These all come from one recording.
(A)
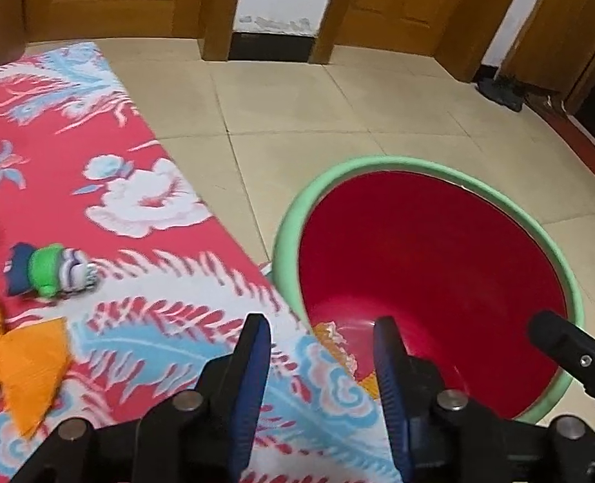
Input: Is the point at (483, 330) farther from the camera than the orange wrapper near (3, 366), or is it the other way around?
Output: The point at (483, 330)
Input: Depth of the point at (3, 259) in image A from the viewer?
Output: 17.1 centimetres
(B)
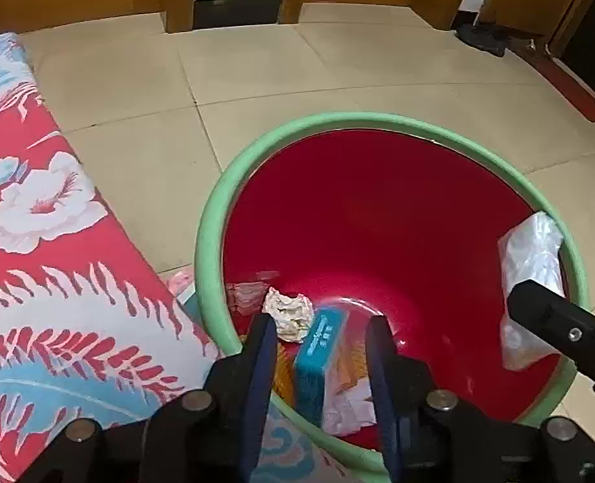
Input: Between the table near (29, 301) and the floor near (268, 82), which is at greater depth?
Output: The floor
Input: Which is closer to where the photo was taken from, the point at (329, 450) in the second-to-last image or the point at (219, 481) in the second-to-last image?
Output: The point at (219, 481) in the second-to-last image
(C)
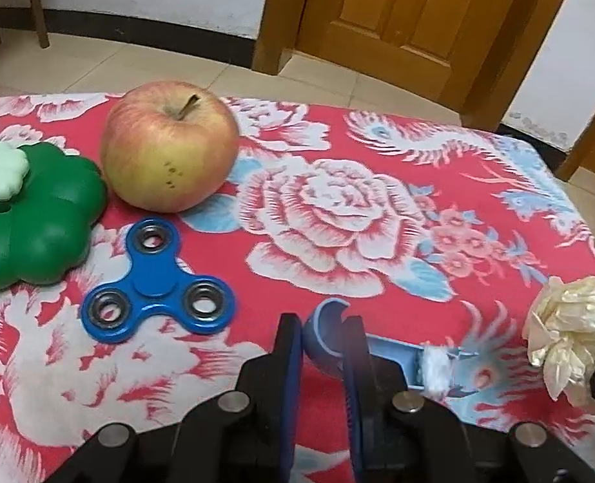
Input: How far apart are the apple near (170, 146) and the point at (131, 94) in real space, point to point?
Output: 3.9 centimetres
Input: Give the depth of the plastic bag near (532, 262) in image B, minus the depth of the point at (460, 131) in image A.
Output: -135.8 centimetres
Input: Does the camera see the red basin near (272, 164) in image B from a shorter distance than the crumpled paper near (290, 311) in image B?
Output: Yes
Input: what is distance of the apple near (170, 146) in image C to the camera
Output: 16.8 centimetres
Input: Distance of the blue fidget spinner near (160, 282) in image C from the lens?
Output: 17.4 centimetres
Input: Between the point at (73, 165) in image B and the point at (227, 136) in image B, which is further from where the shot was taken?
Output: The point at (227, 136) in image B
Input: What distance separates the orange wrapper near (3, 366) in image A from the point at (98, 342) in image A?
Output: 4.8 centimetres
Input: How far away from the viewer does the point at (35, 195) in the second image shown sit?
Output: 16.9 centimetres
